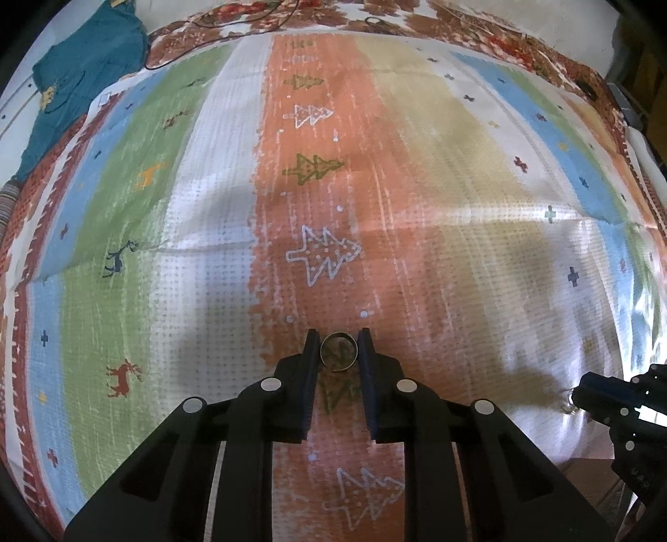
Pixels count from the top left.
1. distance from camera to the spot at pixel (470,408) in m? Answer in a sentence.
The distance from the camera to the spot at pixel (470,408) comes out to 0.060 meters.
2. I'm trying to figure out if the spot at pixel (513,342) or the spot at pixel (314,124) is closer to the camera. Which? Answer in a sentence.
Depth-wise, of the spot at pixel (513,342) and the spot at pixel (314,124), the nearer is the spot at pixel (513,342).
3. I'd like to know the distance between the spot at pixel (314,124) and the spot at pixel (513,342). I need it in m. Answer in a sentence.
From the spot at pixel (314,124) to the spot at pixel (513,342) it is 0.214 meters.
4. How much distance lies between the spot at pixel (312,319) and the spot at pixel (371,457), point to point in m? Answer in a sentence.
Measured in 3D, the distance from the spot at pixel (312,319) to the spot at pixel (371,457) is 0.079 meters.
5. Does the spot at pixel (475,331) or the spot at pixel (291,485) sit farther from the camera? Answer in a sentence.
Comparing the spot at pixel (291,485) and the spot at pixel (475,331), the more distant object is the spot at pixel (475,331).
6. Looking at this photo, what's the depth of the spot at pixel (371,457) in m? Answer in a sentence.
The distance between the lens and the spot at pixel (371,457) is 0.104 meters.
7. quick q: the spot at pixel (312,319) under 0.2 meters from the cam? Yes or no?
Yes
